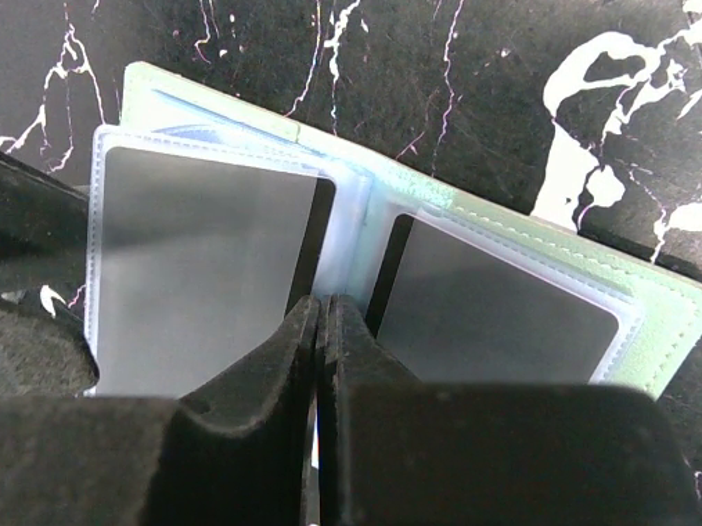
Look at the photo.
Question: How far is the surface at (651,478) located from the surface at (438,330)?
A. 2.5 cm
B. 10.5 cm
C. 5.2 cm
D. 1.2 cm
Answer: B

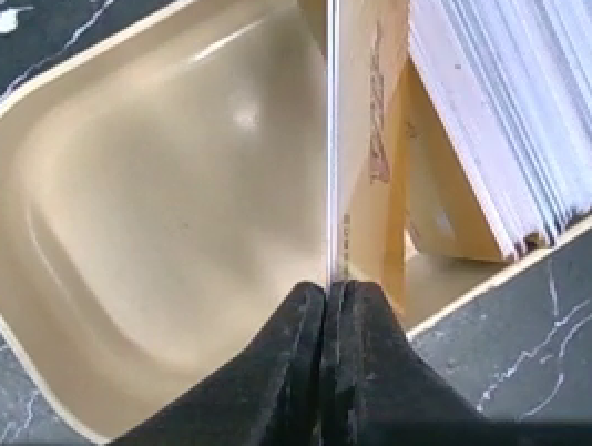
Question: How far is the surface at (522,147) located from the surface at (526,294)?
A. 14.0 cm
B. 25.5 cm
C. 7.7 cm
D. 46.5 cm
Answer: C

